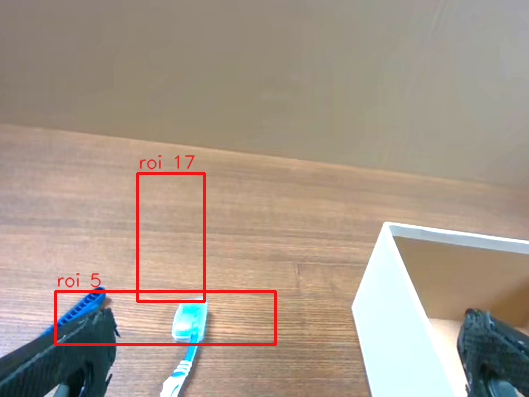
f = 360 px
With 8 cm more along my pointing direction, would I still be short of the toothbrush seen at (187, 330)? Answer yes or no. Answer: Yes
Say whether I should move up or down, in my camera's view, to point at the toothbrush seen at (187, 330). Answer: Down
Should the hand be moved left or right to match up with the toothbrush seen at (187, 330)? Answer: Left
